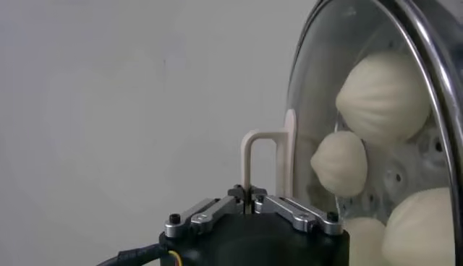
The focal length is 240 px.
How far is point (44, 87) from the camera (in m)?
0.540
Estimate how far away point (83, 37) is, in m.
0.524
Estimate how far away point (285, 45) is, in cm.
51.6
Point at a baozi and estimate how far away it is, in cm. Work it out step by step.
Location: (338, 160)
Opposite edges: (338, 131), (338, 195)
Apparent size = 195 - 131 = 64 px
Actual size ≈ 7.4 cm
Distance = focal length × actual size / apparent size = 240 × 7.4 / 64 = 27.8 cm
